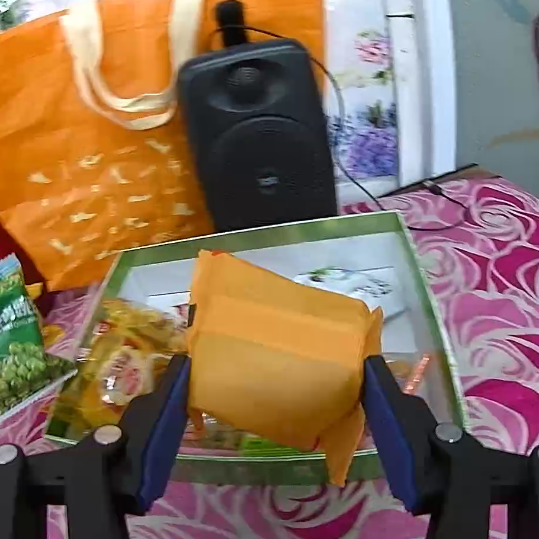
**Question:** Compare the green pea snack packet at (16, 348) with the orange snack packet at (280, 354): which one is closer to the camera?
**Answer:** The orange snack packet, by the look of it.

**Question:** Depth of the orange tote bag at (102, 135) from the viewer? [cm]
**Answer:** Looks like 34.2 cm.

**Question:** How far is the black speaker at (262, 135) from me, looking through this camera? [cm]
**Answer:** Estimated at 29.1 cm.

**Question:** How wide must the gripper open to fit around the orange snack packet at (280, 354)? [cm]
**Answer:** Best guess: 6.0 cm.

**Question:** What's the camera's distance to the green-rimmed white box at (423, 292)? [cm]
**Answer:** The camera is 24.6 cm from the green-rimmed white box at (423, 292).

